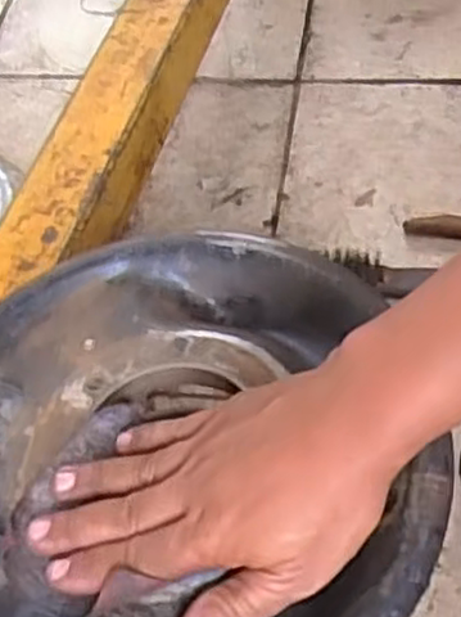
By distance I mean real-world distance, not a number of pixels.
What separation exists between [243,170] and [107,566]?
0.588 metres

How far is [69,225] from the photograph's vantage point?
70.5cm

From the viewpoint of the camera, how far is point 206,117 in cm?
96.9

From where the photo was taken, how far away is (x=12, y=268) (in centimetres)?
68.8

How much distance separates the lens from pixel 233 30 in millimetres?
1036

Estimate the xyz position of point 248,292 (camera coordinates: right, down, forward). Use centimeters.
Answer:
(1.1, -1.0, 50.9)

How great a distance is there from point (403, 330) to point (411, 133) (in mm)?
617

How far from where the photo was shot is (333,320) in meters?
0.484

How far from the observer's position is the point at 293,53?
1004 mm

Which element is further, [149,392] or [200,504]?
[149,392]

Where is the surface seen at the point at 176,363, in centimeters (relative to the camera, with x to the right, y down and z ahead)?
(-2.8, 2.8, 47.6)

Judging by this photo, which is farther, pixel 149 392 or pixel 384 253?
pixel 384 253

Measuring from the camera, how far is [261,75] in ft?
3.270

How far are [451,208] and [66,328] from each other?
0.490 m

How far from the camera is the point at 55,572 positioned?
15.90 inches

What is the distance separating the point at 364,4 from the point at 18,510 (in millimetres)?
803

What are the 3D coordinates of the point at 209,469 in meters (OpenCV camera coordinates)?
(-0.008, 0.067, 0.383)

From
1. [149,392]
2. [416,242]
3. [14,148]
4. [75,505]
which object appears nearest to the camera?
[75,505]

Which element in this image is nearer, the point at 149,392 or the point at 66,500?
the point at 66,500

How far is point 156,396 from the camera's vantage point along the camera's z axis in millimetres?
477

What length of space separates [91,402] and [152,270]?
0.089m

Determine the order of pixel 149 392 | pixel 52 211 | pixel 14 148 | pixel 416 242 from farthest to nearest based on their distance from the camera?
pixel 14 148, pixel 416 242, pixel 52 211, pixel 149 392

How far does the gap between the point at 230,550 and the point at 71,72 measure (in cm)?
79.3
